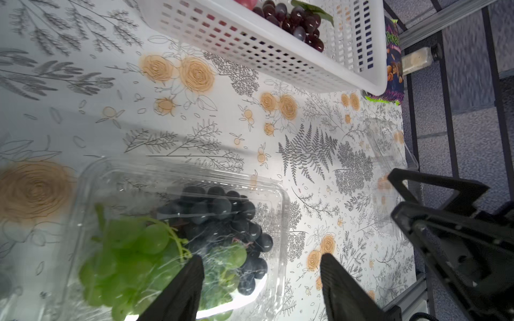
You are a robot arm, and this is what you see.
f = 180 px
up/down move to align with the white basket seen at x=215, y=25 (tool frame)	up: 116 mm
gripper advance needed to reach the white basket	132 mm
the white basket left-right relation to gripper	left
